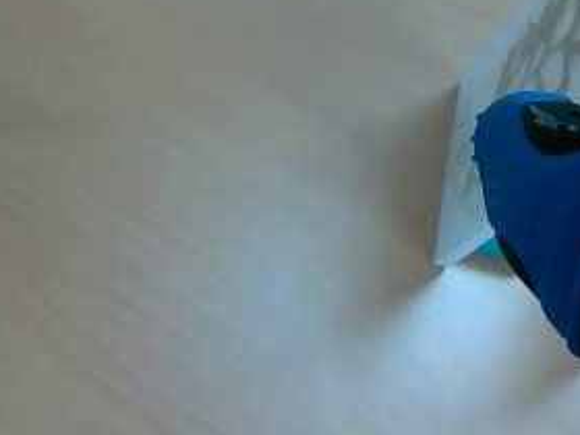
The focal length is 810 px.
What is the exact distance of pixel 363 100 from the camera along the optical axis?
14.45 inches

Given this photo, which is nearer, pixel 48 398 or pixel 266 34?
pixel 48 398

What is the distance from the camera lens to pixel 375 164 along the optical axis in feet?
1.169

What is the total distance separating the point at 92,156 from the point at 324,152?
99mm

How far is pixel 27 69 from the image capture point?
336mm

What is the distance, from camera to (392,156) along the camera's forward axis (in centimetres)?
36.0

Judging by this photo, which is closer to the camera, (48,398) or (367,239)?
(48,398)

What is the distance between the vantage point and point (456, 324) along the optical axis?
33.7 cm

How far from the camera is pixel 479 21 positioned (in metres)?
0.398

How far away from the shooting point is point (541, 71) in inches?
11.15

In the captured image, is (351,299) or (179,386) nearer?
(179,386)

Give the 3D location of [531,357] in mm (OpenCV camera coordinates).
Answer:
(95, 54, 339)

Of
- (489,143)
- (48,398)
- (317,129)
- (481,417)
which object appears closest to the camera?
(489,143)

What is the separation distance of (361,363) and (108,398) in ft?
0.314

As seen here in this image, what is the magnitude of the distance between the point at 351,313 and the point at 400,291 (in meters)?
0.024

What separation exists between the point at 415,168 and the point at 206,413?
0.137 meters

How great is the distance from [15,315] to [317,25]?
187 millimetres

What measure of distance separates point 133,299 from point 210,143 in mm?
74

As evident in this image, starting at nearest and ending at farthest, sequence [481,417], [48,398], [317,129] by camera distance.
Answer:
1. [48,398]
2. [481,417]
3. [317,129]

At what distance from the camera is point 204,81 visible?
0.352m

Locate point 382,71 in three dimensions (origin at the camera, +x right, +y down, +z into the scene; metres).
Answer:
(0.043, -0.068, 0.375)

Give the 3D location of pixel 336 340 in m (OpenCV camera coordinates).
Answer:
(0.017, 0.046, 0.324)

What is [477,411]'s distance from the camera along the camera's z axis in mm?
326
